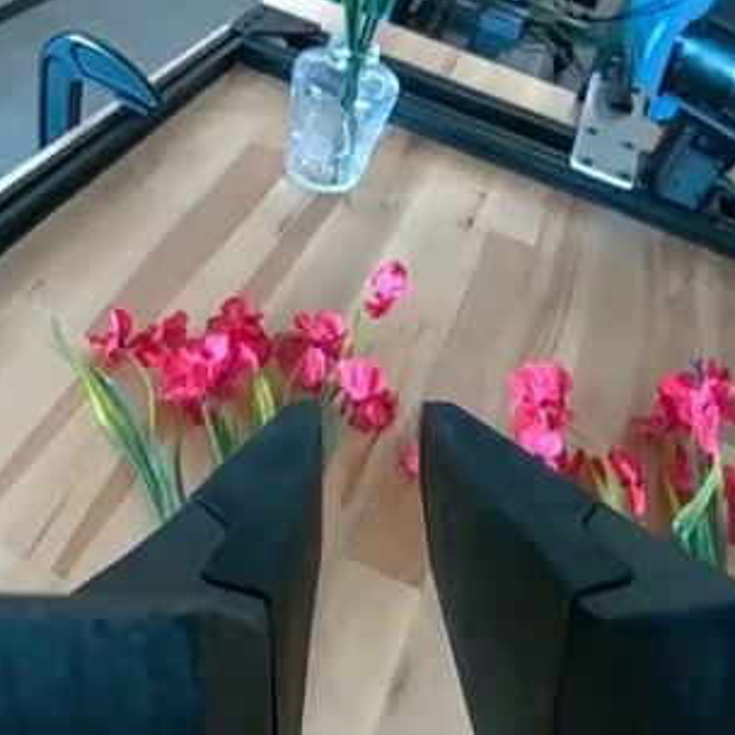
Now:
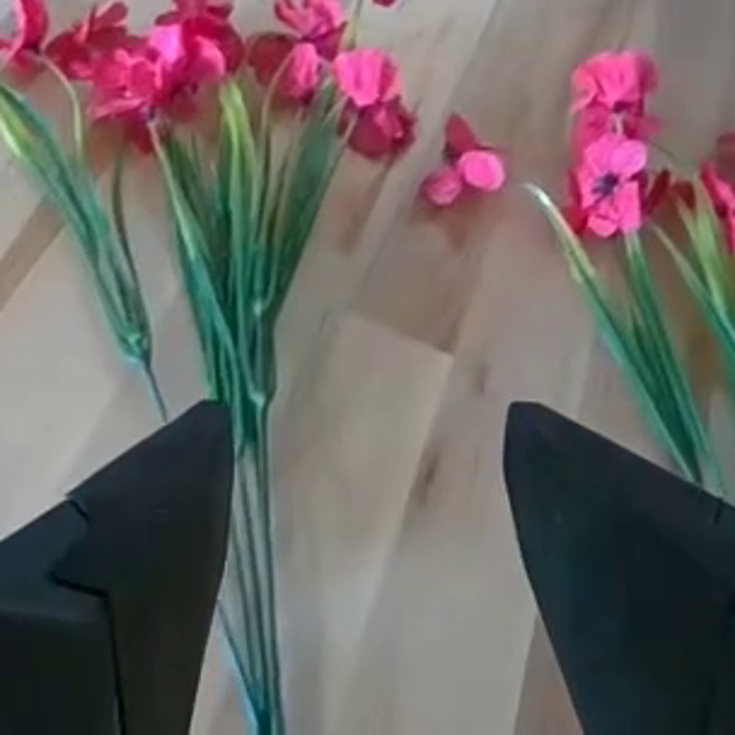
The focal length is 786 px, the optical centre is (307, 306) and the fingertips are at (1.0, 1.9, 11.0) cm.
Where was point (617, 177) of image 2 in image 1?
[543, 457]
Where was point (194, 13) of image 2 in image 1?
[237, 324]
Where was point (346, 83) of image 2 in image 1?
[346, 381]
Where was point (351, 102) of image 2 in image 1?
[349, 395]
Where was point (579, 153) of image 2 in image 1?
[517, 435]
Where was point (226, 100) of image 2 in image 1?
[257, 389]
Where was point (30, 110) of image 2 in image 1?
[115, 390]
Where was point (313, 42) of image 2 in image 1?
[322, 346]
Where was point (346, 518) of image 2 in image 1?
[337, 719]
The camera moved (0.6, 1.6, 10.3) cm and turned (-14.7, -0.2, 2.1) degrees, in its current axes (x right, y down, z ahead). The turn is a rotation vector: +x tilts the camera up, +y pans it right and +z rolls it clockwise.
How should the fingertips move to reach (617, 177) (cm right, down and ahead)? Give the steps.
Same point in image 1: (543, 457)
Lens distortion: small
With the camera's turn undone = (543, 457) rotated by (14.7, 0.2, -2.1) degrees = (544, 245)
Parallax in x = 544 - 617 = -73 px
Pixels from centre = 544 - 307 = 237 px
Depth = (focal length × move right - pixels from centre × move ahead) / parallax = (786 × 0.6 - 237 × 10.3) / (-73) = (471.6 - 2441.1) / (-73) = -1969.5 / (-73) = 27.0 cm
Right of the camera = (x - centre x) × depth / focal length = (617 - 307) × 27.0 / 786 = 10.6 cm
Down from the camera = (y - centre y) × depth / focal length = (177 - 306) × 27.0 / 786 = -4.4 cm
From the fingertips = (right, down, depth) - fingertips = (10.6, -4.4, 27.0) - (1.0, 1.9, 11.0) = (9.6, -6.3, 16.0) cm
Between the fingers? no
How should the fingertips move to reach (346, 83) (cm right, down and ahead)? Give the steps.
Same point in image 1: (346, 381)
Lens distortion: small
With the camera's turn undone = (346, 381) rotated by (14.7, 0.2, -2.1) degrees = (348, 176)
Parallax in y = 176 - 83 = 93 px
Pixels from centre = 176 - 306 = -130 px
Depth = (focal length × move down - pixels from centre × move ahead) / parallax = (786 × 1.6 - (-130) × 10.3) / 93 = (1257.6 - (-1339)) / 93 = 2596.6 / 93 = 27.9 cm
Right of the camera = (x - centre x) × depth / focal length = (346 - 307) × 27.9 / 786 = 1.4 cm
Down from the camera = (y - centre y) × depth / focal length = (83 - 306) × 27.9 / 786 = -7.9 cm
From the fingertips = (right, down, depth) - fingertips = (1.4, -7.9, 27.9) - (1.0, 1.9, 11.0) = (0.4, -9.8, 16.9) cm
Between the fingers? no
